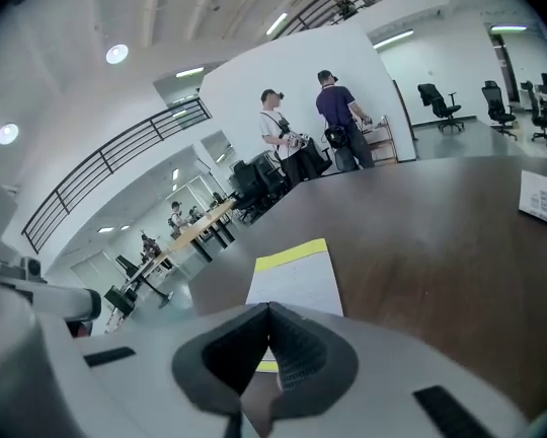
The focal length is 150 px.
Between the book at pixel (295, 282) and the point at (145, 168), which is nearer the lens? Tell me briefly.
the book at pixel (295, 282)

500cm: is the point at (238, 191) farther than that from the camera?
No.

Is the point at (316, 143) nearer the camera than the point at (398, 197) is?
No.

How far into the scene is the point at (198, 96), counting from the camera? Answer in a sentence.
It's 365cm away.

The point at (166, 140) further away than the point at (268, 358)?
Yes.

How distant is the book at pixel (295, 282) from the point at (316, 143)? Tell me briefly.
~283cm

